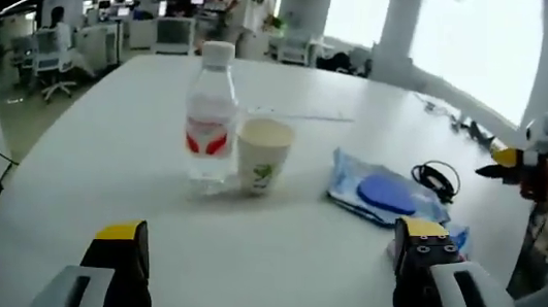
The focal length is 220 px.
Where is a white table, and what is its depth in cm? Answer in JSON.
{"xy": [120, 155], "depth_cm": 28.4}
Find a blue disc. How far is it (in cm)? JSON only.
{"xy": [386, 194], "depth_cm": 29.3}
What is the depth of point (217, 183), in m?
0.26
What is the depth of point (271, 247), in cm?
20.8
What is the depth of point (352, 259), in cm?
20.2
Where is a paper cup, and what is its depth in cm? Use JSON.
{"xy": [263, 152], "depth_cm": 24.3}
